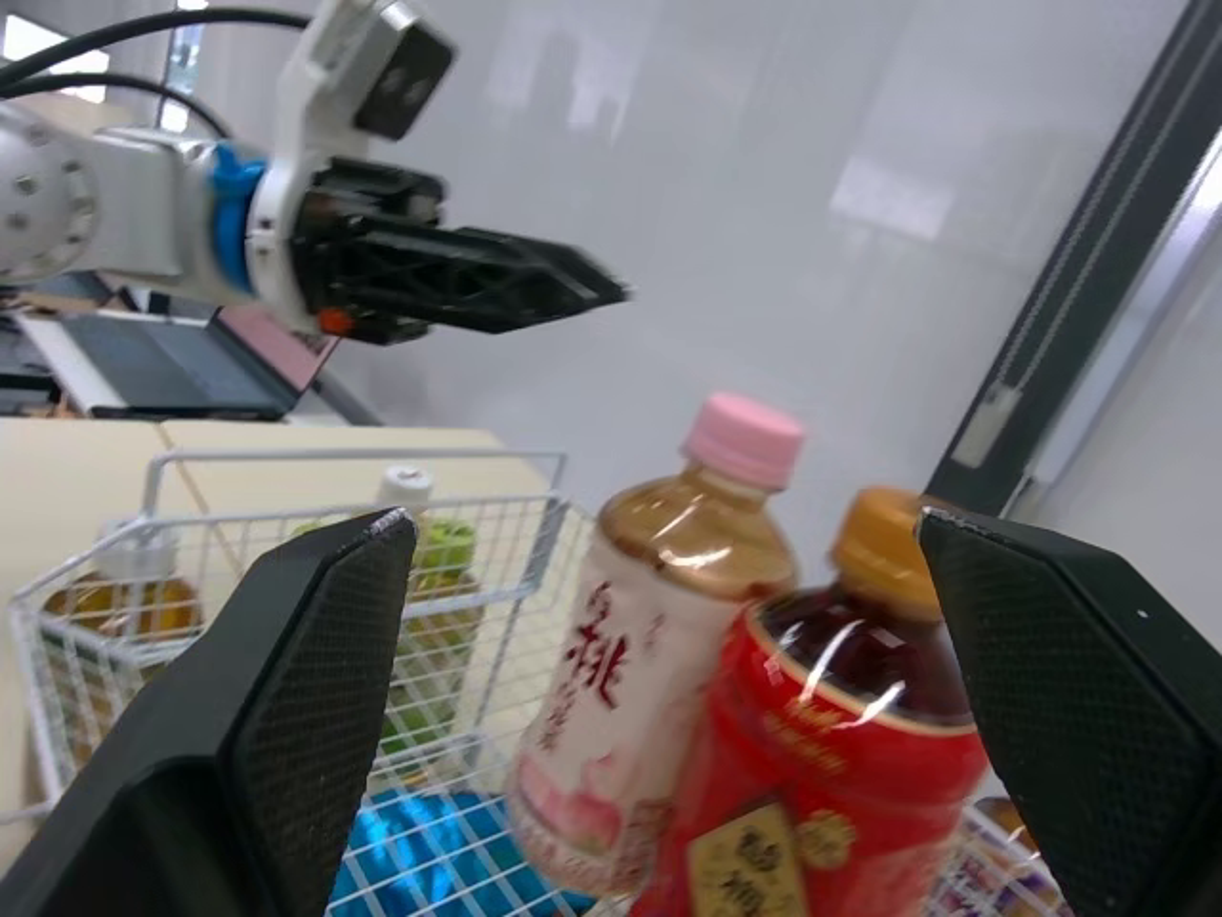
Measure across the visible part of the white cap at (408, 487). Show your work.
Actual size ≈ 2.9 cm
Edges: (380, 486), (431, 489)
Size in the image = sqrt((431 - 380)^2 + (489 - 486)^2) = 51 px
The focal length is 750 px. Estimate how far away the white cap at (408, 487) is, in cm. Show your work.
Distance = focal length * actual size / size in the image = 750 * 2.9 / 51 = 42.6 cm
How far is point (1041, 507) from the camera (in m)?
0.66
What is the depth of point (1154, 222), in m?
0.59
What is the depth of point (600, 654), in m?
0.21
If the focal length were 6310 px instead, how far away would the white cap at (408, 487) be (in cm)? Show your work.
Distance = focal length * actual size / size in the image = 6310 * 2.9 / 51 = 358.8 cm
